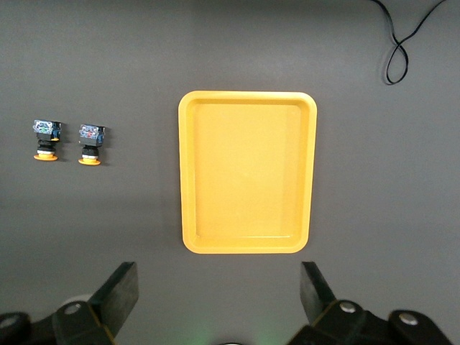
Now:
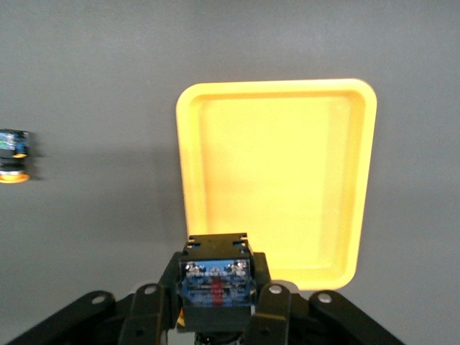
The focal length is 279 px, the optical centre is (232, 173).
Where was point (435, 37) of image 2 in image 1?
[354, 69]
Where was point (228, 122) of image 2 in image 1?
[215, 120]
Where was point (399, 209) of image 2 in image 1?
[340, 190]
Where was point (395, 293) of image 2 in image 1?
[342, 261]
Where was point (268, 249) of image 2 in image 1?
[242, 222]
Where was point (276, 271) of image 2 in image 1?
[251, 240]
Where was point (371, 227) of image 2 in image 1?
[320, 204]
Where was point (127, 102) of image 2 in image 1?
[141, 103]
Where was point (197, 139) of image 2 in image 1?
[191, 132]
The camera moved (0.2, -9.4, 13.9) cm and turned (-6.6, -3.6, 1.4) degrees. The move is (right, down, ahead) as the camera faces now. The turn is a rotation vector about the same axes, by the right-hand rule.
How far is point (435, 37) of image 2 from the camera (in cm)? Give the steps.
In image 1: (354, 69)
Lens distortion: small
Corrected for the turn = (354, 69) rotated by (6.6, 3.6, -1.4) degrees = (380, 23)
Parallax in x = 380 − 435 = -55 px
Pixels from centre = 380 − 232 = 148 px
Depth = (focal length × move right − pixels from centre × move ahead) ÷ parallax = (279 × 0.2 − 148 × 13.9) ÷ (-55) = (55.8 − 2057.2) ÷ (-55) = -2001.4 ÷ (-55) = 36.4 cm
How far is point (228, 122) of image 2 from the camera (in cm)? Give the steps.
In image 1: (215, 120)
Lens distortion: small
Corrected for the turn = (215, 120) rotated by (6.6, 3.6, -1.4) degrees = (231, 86)
Parallax in y = 86 − 122 = -36 px
Pixels from centre = 86 − 173 = -87 px
Depth = (focal length × move down − pixels from centre × move ahead) ÷ parallax = (279 × (-9.4) − (-87) × 13.9) ÷ (-36) = (-2622.6 − (-1209.3)) ÷ (-36) = -1413.3 ÷ (-36) = 39.3 cm
